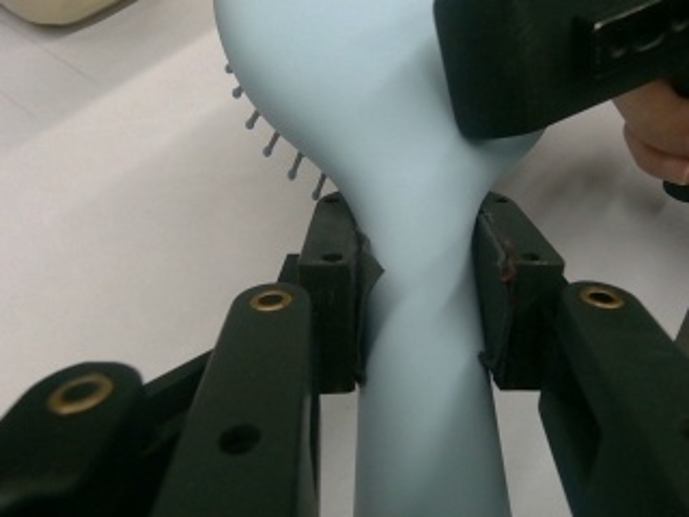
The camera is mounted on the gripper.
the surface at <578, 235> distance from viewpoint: 0.189 m
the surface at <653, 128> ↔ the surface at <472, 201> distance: 0.118 m
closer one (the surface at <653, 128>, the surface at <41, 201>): The surface at <653, 128>
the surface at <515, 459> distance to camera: 0.146 m
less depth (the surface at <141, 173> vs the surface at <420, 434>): The surface at <420, 434>
